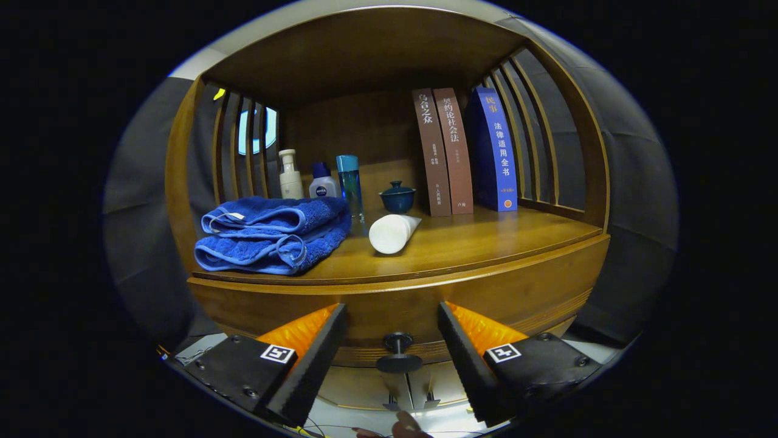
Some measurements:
Could you estimate the x, y, z coordinates of the white tube relative to the camera? I'd like them in inches, and the axes are x forward, y left, z up.

(7.4, 0.0, -0.2)

